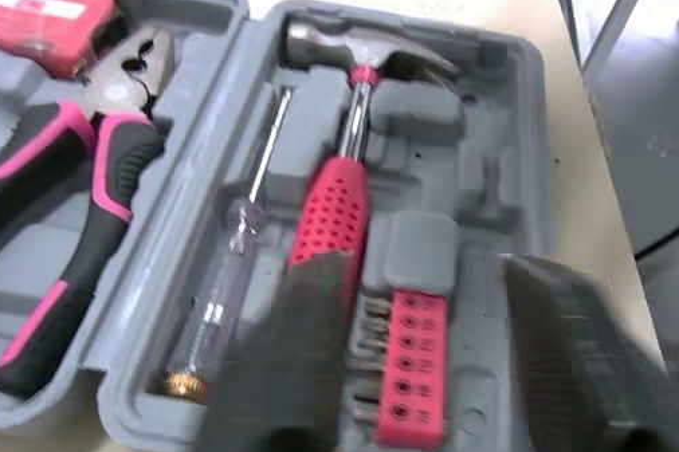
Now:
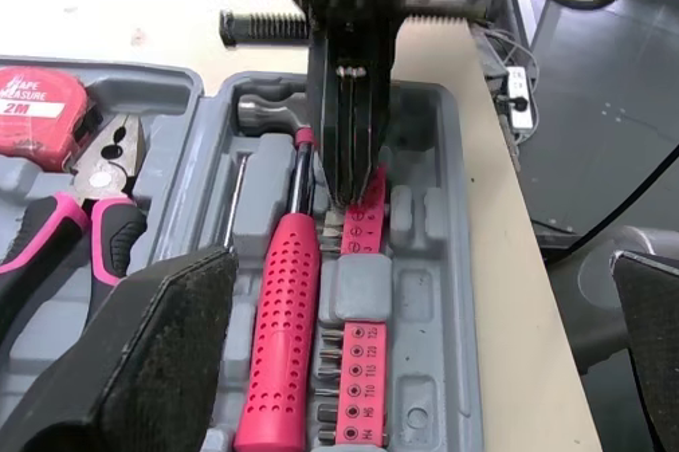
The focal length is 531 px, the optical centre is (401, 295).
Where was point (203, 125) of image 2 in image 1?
[245, 49]
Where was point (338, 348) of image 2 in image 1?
[384, 319]
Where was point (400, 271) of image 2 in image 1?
[463, 242]
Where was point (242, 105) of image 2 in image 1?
[292, 33]
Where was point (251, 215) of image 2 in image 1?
[291, 153]
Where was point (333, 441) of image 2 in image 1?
[365, 439]
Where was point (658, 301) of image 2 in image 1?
on the gripper
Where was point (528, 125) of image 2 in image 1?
hidden
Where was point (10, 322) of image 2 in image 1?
out of view
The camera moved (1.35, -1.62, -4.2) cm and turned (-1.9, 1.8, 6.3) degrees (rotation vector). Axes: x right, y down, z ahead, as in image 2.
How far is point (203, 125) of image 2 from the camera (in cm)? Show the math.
Same point in image 1: (245, 49)
Lens distortion: small
Corrected for the turn = (245, 49) rotated by (1.9, -1.8, -6.3) degrees = (196, 45)
Parallax in y = 45 - 125 = -80 px
Pixels from centre = 45 - 295 = -250 px
Depth = (focal length * move down - pixels from centre * move ahead) / parallax = (531 * (-1.62) - (-250) * (-4.2)) / (-80) = (-860.22 - 1050) / (-80) = -1910.22 / (-80) = 23.9 cm
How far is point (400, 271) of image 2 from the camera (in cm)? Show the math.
Same point in image 1: (463, 242)
Lens distortion: small
Corrected for the turn = (463, 242) rotated by (1.9, -1.8, -6.3) degrees = (439, 219)
Parallax in y = 219 - 271 = -52 px
Pixels from centre = 219 - 295 = -76 px
Depth = (focal length * move down - pixels from centre * move ahead) / parallax = (531 * (-1.62) - (-76) * (-4.2)) / (-52) = (-860.22 - 319.2) / (-52) = -1179.42 / (-52) = 22.7 cm
